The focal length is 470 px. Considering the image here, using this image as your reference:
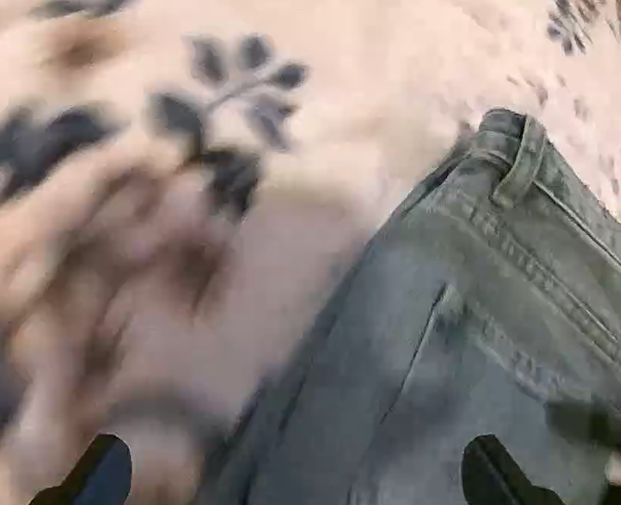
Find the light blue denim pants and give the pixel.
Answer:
(412, 400)

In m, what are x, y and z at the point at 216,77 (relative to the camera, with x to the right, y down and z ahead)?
(-0.045, -0.086, 0.215)

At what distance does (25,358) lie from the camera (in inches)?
5.90

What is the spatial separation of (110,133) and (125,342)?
3.45 inches

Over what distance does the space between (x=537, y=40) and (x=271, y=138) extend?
0.355m

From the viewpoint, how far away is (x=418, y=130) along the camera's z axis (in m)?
0.284

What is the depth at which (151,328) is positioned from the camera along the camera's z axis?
0.177 metres

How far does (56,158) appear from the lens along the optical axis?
0.168m

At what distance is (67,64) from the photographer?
17.8cm

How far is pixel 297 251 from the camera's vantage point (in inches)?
8.73

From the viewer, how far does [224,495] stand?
0.178 m

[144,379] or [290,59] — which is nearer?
[144,379]

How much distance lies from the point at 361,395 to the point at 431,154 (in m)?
0.158

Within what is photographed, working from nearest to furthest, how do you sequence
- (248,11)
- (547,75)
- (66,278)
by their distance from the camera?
(66,278), (248,11), (547,75)

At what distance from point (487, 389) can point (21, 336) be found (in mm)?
228

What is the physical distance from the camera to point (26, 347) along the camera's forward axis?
5.94 inches

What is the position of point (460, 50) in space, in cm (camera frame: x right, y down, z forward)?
(11.6, -15.9, 33.0)
